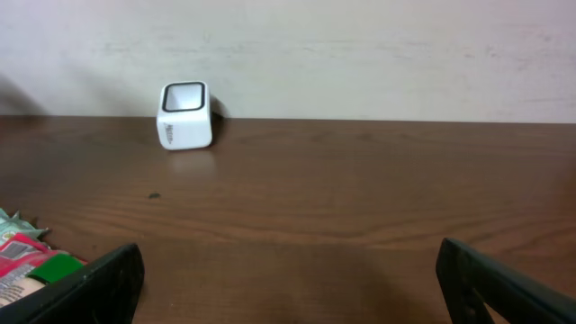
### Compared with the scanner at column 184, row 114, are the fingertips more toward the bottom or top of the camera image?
Bottom

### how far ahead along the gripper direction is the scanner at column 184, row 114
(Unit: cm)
Approx. 40.0 cm

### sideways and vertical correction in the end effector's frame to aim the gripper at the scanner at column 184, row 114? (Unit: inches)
6.7 in to the left, 2.4 in down

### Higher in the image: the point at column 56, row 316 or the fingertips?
The fingertips

